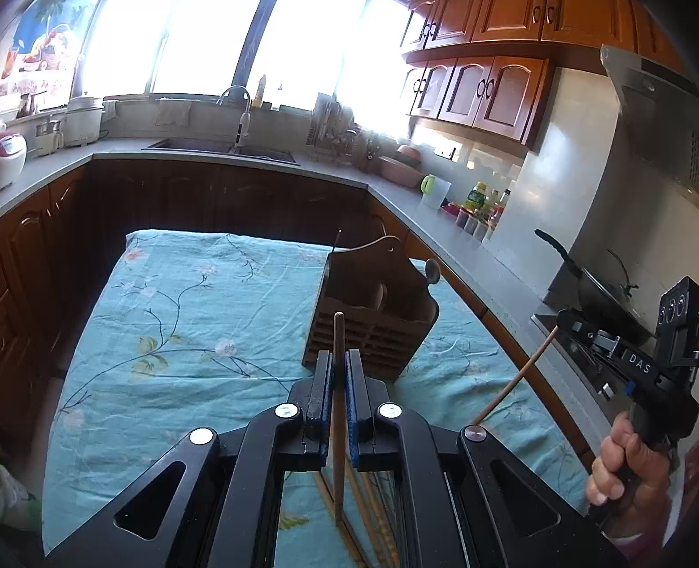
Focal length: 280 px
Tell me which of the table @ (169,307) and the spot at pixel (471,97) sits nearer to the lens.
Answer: The table @ (169,307).
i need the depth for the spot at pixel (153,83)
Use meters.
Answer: Approx. 1.12 m.
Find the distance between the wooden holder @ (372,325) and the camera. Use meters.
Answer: Approx. 0.33 m.
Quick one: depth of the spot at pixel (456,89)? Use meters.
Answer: Approx. 1.08 m.
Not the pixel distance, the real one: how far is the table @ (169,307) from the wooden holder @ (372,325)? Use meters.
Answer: Approx. 0.30 m.
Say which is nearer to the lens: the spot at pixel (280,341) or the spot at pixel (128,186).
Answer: The spot at pixel (280,341).
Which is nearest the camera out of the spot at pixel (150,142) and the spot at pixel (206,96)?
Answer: The spot at pixel (150,142).
